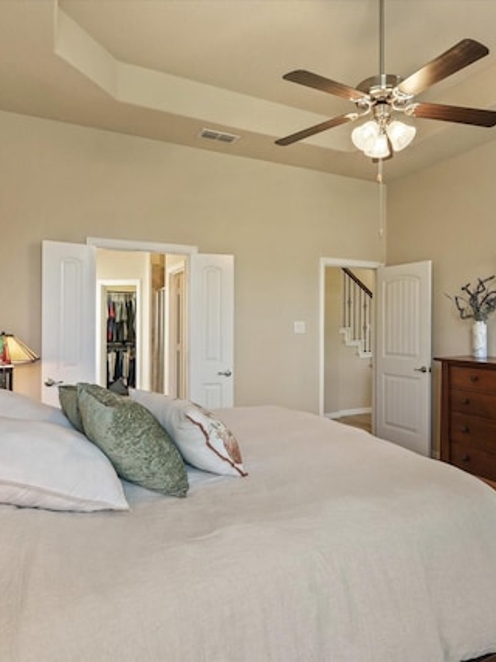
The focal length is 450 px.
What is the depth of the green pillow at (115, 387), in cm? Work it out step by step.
Opposite edges: (57, 394), (128, 394)
Actual size ≈ 26.4 cm
Apparent size = 128 - 57 = 71 px
Distance = focal length × actual size / apparent size = 450 × 26.4 / 71 = 167.3 cm
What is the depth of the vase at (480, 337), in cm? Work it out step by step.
Opposite edges: (479, 320), (480, 358)
Actual size ≈ 32.5 cm
Apparent size = √((480 - 479)² + (358 - 320)²) = 38 px
Distance = focal length × actual size / apparent size = 450 × 32.5 / 38 = 384.9 cm
